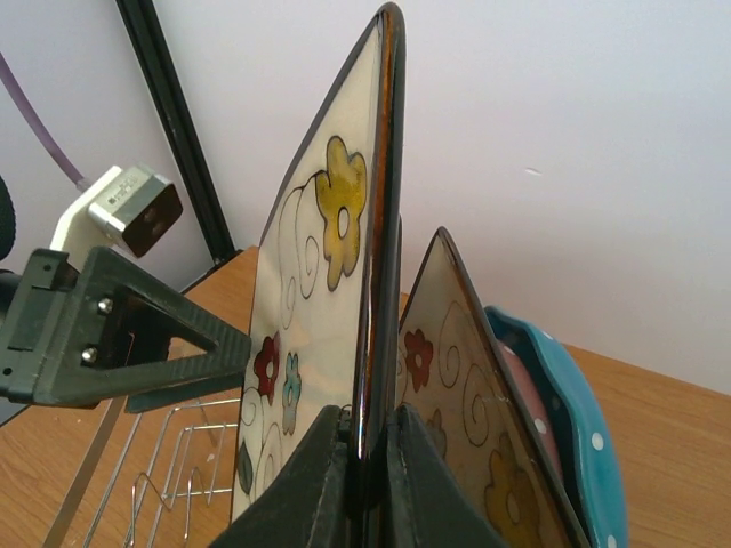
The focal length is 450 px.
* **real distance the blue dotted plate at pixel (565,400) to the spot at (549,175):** 24.1 centimeters
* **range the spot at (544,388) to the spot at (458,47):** 28.3 centimeters
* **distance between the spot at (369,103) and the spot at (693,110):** 30.0 centimeters
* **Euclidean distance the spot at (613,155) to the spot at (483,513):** 28.4 centimeters
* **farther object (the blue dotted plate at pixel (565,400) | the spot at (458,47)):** the spot at (458,47)
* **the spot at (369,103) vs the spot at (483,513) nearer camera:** the spot at (369,103)
